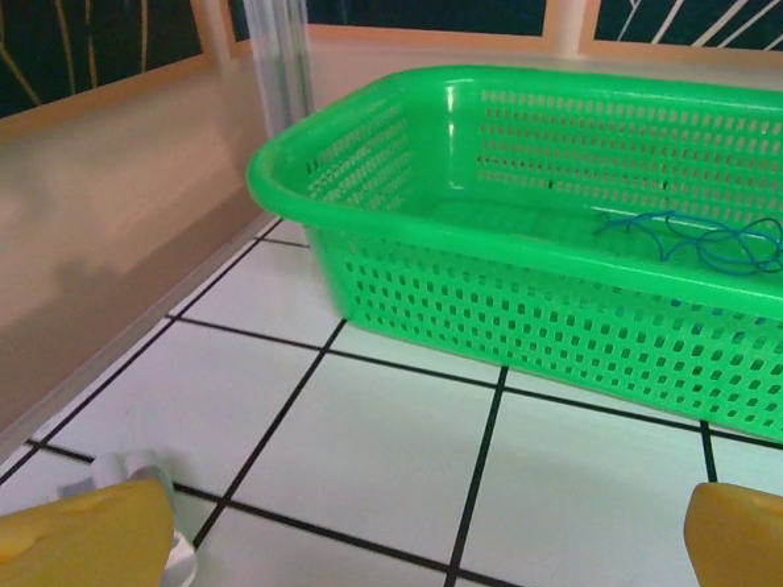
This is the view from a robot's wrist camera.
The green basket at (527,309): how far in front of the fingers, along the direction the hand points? Counting only the direction the gripper points, the green basket at (527,309) is ahead of the jaw tips by 0.140 meters.
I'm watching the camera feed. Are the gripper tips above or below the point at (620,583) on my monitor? In the image, the gripper tips are above the point at (620,583).
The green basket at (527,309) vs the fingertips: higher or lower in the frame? The green basket at (527,309) is higher in the frame.
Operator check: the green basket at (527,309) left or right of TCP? From the hand's current position, the green basket at (527,309) is to the right.
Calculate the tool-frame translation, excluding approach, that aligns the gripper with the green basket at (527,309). The sideways and vertical offset from the gripper's axis to the green basket at (527,309) is 0.046 meters right and 0.026 meters down.
